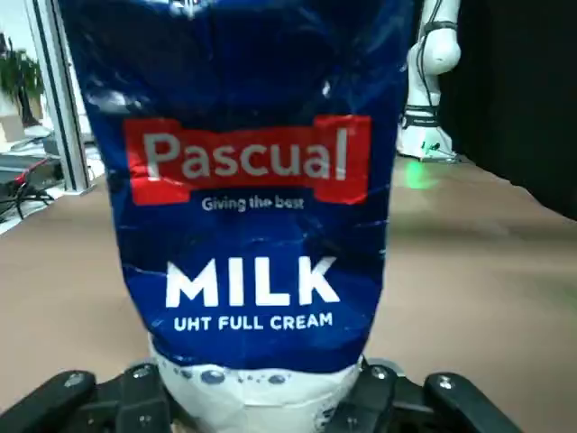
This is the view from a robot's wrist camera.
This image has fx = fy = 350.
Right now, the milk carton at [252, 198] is 4 inches from the gripper tips.
